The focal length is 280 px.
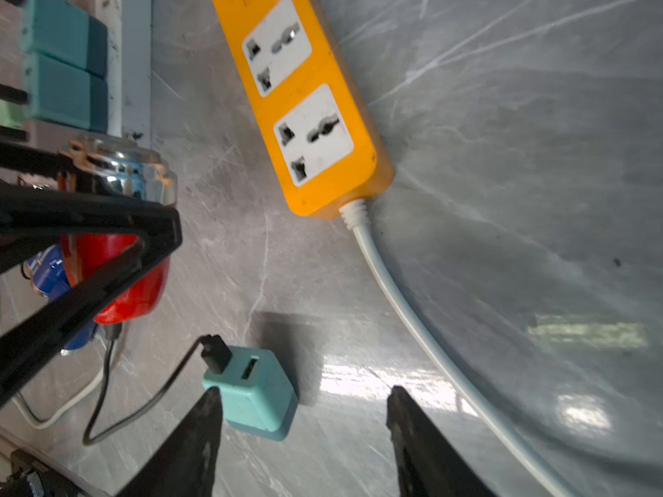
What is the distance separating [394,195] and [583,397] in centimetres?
10.9

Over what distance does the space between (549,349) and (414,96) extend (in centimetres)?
12.1

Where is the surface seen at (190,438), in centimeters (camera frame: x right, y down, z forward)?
(-3.7, 4.6, 7.1)

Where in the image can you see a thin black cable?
[151, 404]

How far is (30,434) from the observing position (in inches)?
14.72

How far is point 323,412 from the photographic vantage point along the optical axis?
172 mm

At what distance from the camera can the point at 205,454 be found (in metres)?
0.080

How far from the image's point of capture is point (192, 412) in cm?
7.9

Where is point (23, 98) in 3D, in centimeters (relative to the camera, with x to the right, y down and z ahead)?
(-21.1, -9.6, 16.9)

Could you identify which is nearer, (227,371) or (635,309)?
(635,309)

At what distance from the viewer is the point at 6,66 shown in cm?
36.4

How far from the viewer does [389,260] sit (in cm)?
15.1

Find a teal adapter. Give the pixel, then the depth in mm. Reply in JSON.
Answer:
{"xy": [256, 395], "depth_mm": 148}

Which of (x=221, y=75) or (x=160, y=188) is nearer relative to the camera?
(x=160, y=188)

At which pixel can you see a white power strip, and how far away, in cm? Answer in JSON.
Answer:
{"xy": [132, 64], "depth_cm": 21.0}

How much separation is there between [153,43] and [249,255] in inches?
7.68

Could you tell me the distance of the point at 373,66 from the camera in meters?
0.149

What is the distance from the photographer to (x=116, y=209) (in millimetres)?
83

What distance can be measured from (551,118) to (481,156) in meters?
0.027

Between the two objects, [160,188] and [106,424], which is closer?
[160,188]
